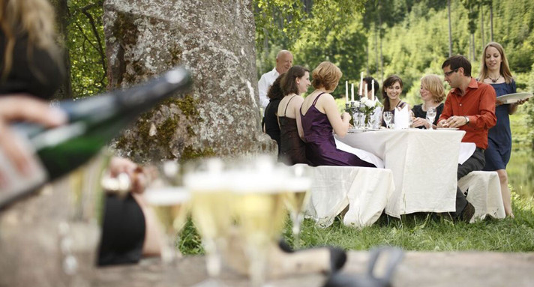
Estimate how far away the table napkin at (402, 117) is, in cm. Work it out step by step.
Opposite edges: (405, 105), (405, 129)
True span ~ 23.8 cm
Apparent span = 129 - 105 = 24 px
Focal length ~ 620 px
Distance from the camera = focal length * true span / apparent span = 620 * 23.8 / 24 = 614.8 cm
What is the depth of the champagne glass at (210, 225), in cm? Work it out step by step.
Opposite edges: (196, 170), (219, 274)
True span ~ 14.5 cm
Apparent span = sqrt((219 - 196)**2 + (274 - 170)**2) = 107 px
Distance from the camera = focal length * true span / apparent span = 620 * 14.5 / 107 = 84.0 cm
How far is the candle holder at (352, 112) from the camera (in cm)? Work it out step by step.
Opposite edges: (353, 100), (353, 127)
True span ~ 27.7 cm
Apparent span = 127 - 100 = 27 px
Distance from the camera = focal length * true span / apparent span = 620 * 27.7 / 27 = 636.1 cm
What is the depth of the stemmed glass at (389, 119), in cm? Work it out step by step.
Opposite edges: (388, 111), (388, 128)
True span ~ 17.3 cm
Apparent span = 128 - 111 = 17 px
Distance from the camera = focal length * true span / apparent span = 620 * 17.3 / 17 = 630.9 cm
